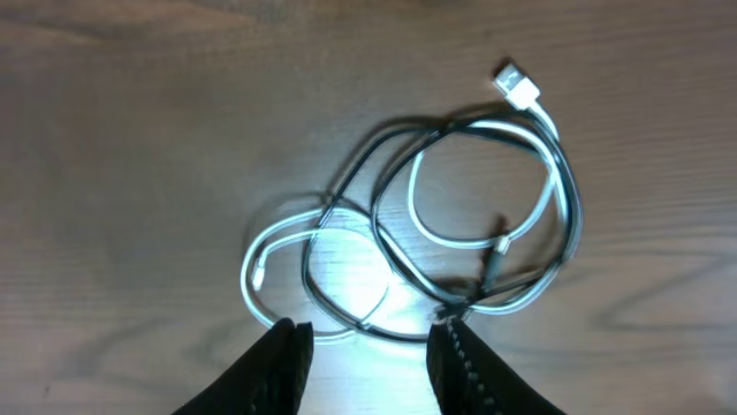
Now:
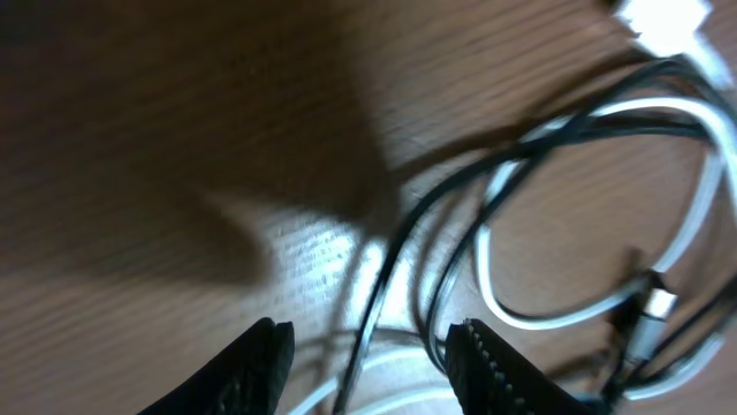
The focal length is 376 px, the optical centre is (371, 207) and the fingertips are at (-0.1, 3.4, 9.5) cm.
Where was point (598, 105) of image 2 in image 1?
[483, 120]
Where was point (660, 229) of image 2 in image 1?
[520, 211]
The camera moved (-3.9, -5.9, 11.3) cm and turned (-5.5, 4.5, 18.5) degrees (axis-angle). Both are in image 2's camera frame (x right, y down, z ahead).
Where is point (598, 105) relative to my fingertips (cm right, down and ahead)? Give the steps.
Match in image 1: (483, 120)
Lens distortion: small
Corrected for the turn = (483, 120) rotated by (5.5, -4.5, -18.5) degrees = (416, 56)
Shift in x = 416 - 598 = -182 px
Pixels from centre = 416 - 371 = 45 px
Depth = (focal length * move right - pixels from centre * move ahead) / shift = (376 * (-3.9) - 45 * 11.3) / (-182) = (-1466.4 - 508.5) / (-182) = -1974.9 / (-182) = 10.9 cm
Right of the camera = (x - centre x) * depth / focal length = (598 - 371) * 10.9 / 376 = 6.6 cm
Down from the camera = (y - centre y) * depth / focal length = (105 - 207) * 10.9 / 376 = -3.0 cm
From the fingertips = (right, down, depth) - fingertips = (6.6, -3.0, 10.9) - (-0.1, 3.4, 9.5) = (6.7, -6.4, 1.4) cm
Would the fingertips close on that exact spot? no
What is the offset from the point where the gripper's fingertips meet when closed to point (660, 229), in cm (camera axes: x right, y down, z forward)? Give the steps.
Match in image 1: (520, 211)
Lens distortion: small
Corrected for the turn = (520, 211) rotated by (5.5, -4.5, -18.5) degrees = (476, 134)
Shift in x = 476 - 660 = -184 px
Pixels from centre = 476 - 371 = 105 px
Depth = (focal length * move right - pixels from centre * move ahead) / shift = (376 * (-3.9) - 105 * 11.3) / (-184) = (-1466.4 - 1186.5) / (-184) = -2652.9 / (-184) = 14.4 cm
Right of the camera ≈ 11.2 cm
Down from the camera ≈ 0.9 cm
From the fingertips = (right, down, depth) - fingertips = (11.2, 0.9, 14.4) - (-0.1, 3.4, 9.5) = (11.3, -2.5, 4.9) cm
Would the fingertips close on that exact spot? no
